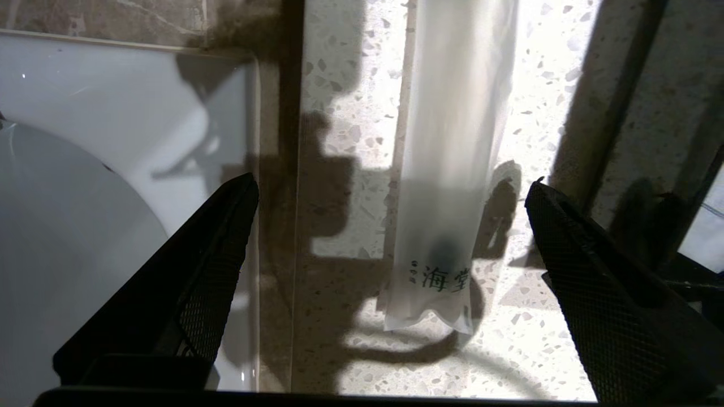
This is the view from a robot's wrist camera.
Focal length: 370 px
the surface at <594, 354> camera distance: 8.7 cm
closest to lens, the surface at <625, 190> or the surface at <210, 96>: the surface at <625, 190>
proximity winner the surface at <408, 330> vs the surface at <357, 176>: the surface at <357, 176>
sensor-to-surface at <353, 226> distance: 14.7 cm
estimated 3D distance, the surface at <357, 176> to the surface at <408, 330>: 7.9 cm
